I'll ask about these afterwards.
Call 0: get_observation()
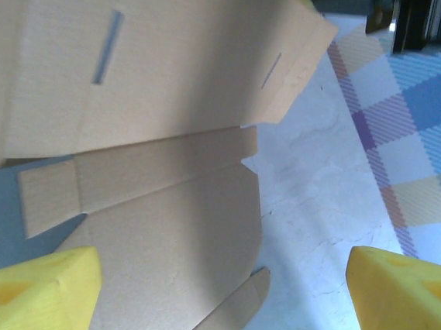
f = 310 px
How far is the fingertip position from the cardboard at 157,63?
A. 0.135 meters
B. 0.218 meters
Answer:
A.
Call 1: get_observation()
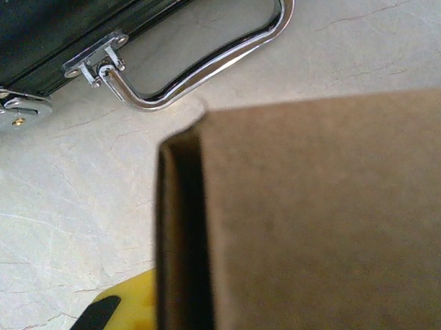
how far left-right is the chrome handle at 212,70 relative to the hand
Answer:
0.006 meters left
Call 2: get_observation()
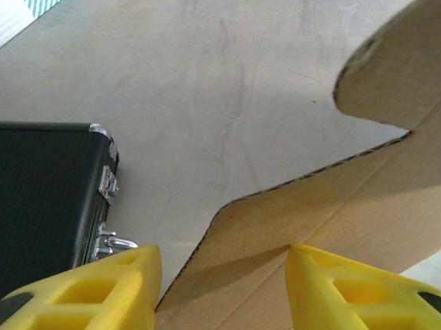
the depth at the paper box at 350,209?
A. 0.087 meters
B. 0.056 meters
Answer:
A.
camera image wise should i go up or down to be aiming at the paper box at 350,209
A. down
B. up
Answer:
B.
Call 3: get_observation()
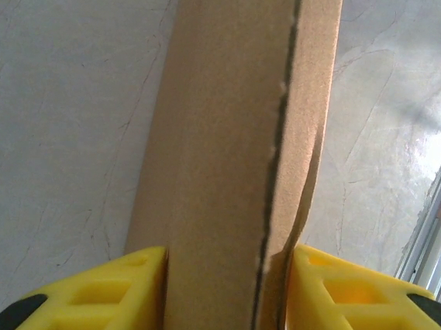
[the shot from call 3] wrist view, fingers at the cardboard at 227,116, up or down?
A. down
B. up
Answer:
B.
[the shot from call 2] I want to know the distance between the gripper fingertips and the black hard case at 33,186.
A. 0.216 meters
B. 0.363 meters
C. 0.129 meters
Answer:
A.
